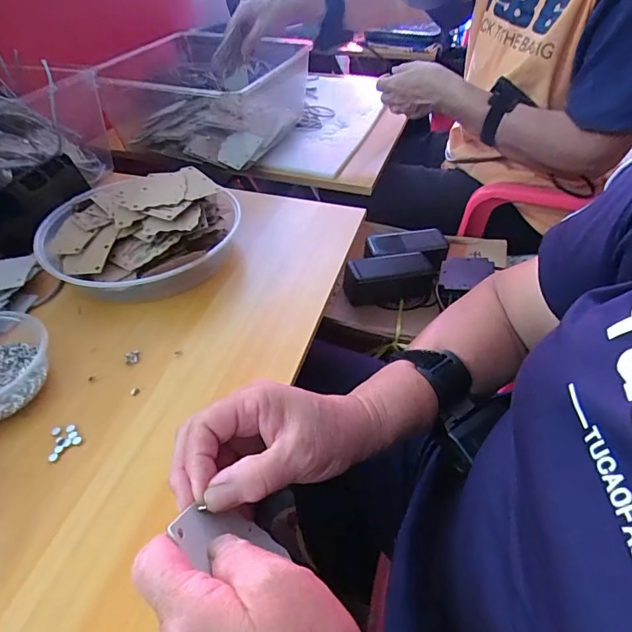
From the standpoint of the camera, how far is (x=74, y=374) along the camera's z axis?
39.3 centimetres

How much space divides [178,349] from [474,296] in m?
0.282

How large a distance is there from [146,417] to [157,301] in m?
0.146

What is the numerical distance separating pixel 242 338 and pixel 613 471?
334 millimetres

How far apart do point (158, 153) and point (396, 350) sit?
545 mm

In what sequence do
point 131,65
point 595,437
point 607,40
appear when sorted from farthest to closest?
point 131,65 > point 607,40 > point 595,437

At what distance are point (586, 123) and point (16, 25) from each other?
1.303m

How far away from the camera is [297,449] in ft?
0.822

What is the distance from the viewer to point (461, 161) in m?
0.810

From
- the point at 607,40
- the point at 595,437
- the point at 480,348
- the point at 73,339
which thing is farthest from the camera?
the point at 607,40

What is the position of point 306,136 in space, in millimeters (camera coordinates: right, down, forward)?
(-19, -353, 857)

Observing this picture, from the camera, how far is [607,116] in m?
0.559

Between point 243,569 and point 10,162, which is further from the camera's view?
point 10,162

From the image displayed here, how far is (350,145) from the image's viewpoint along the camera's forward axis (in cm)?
85.1

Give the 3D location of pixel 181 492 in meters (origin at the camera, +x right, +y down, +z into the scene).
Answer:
(-0.075, 0.099, 0.244)

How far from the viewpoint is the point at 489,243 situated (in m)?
0.764

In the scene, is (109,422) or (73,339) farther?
(73,339)

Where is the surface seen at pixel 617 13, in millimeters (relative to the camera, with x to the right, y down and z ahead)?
(366, -367, 529)

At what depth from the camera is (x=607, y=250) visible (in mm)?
248

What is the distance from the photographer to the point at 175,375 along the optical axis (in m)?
0.399

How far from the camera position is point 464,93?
64.6 cm

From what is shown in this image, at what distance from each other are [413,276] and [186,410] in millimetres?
404

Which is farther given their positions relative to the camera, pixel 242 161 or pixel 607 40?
pixel 242 161
